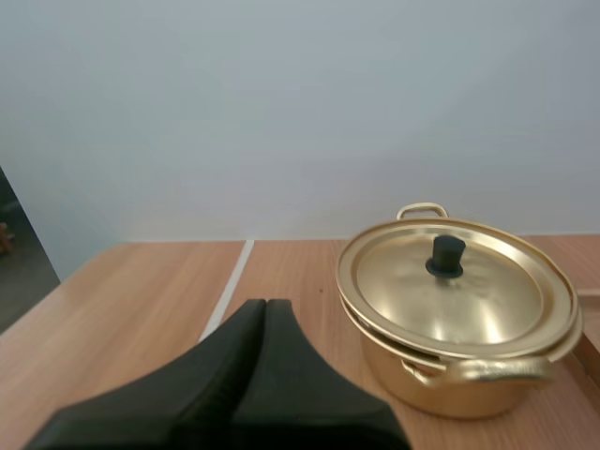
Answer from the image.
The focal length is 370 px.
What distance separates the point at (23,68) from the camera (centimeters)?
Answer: Somewhere near 43.9 centimeters.
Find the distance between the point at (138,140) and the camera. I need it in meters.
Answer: I'd say 0.469 meters.
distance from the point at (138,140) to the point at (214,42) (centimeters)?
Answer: I get 16.1 centimeters.
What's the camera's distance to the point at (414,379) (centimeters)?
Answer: The camera is 22.9 centimeters from the point at (414,379).
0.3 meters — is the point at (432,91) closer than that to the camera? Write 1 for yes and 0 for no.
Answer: 0
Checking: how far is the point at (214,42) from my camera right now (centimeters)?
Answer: Roughly 40.7 centimeters.
